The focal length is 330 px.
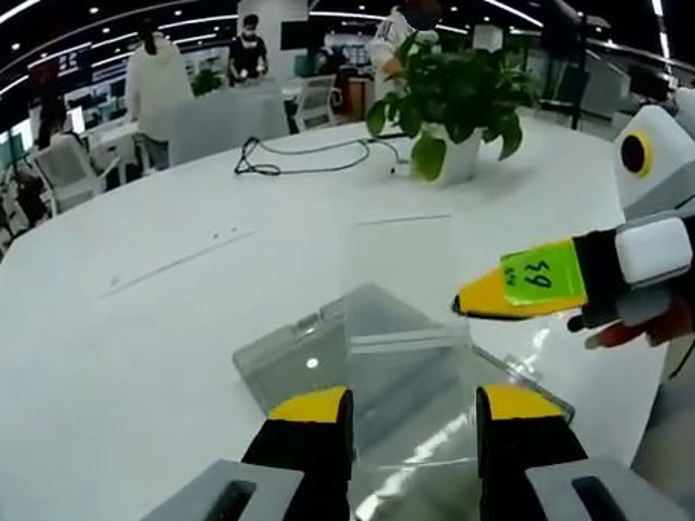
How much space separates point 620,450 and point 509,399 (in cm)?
22.1

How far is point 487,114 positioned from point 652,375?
1.677 feet

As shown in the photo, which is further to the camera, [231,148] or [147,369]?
[231,148]

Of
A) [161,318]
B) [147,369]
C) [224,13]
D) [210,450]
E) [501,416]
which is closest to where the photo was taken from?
[501,416]

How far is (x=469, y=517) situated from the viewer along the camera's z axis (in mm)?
161

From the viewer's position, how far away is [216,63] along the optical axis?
4.432 metres

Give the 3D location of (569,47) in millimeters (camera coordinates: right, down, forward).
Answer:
(1243, -1280, 1271)

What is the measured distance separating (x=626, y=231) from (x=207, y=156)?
3.730ft

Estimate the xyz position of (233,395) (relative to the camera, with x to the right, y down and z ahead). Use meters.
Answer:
(-0.108, 0.121, 0.266)

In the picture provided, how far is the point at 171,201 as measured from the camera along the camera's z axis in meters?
0.661

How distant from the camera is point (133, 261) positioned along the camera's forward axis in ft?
1.525

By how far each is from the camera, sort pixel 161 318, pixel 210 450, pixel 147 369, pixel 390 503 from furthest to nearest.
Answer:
pixel 161 318, pixel 147 369, pixel 210 450, pixel 390 503

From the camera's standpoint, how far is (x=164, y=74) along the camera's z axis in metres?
1.561

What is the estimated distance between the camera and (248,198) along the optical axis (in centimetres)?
63.3

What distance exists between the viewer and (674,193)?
3.81 inches

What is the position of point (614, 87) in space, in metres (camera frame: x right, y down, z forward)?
(3.838, -2.628, 3.092)

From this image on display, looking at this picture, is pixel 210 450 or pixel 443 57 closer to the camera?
pixel 210 450

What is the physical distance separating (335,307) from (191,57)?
19.130 ft

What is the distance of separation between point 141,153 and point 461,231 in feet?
8.009

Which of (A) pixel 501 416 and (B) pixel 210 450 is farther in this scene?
(B) pixel 210 450

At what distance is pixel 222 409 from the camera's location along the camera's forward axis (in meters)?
0.254

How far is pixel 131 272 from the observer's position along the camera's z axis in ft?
1.439

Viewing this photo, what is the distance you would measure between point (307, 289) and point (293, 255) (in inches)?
3.18
